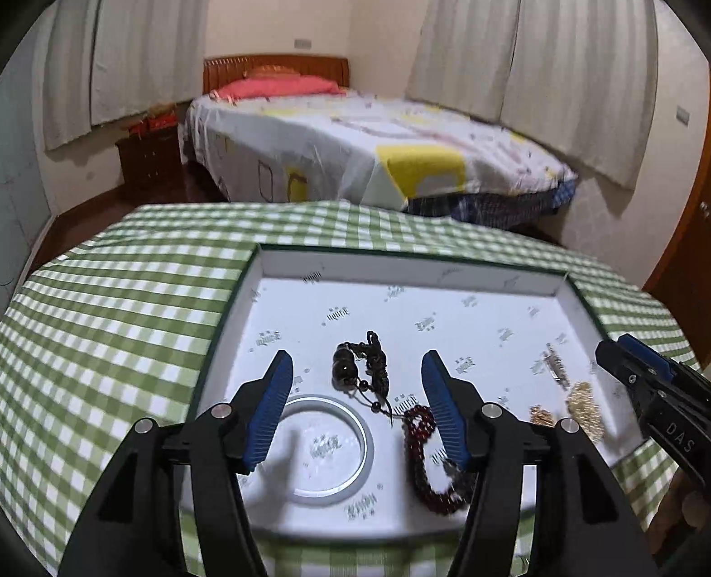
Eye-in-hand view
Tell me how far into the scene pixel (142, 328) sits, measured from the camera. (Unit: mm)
Approximately 184 mm.
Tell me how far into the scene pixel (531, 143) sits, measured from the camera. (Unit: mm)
Approximately 1108 mm.
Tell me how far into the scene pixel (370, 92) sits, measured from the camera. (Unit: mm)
Approximately 2008 mm.
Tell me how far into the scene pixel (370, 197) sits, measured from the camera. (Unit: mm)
Approximately 405 mm.
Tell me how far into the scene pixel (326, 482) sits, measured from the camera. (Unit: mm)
Approximately 125 mm.
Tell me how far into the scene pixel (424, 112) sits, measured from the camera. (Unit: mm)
Approximately 1131 mm.
